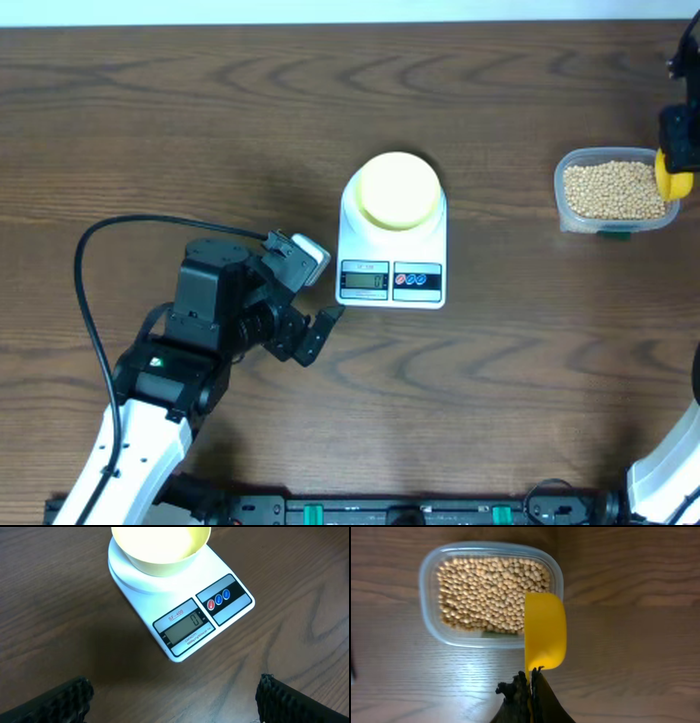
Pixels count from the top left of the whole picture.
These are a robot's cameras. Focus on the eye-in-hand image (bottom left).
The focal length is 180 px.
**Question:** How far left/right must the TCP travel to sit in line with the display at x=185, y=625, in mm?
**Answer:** Right by 14 millimeters.

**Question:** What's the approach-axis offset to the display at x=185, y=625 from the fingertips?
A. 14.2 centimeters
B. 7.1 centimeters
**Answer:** A.

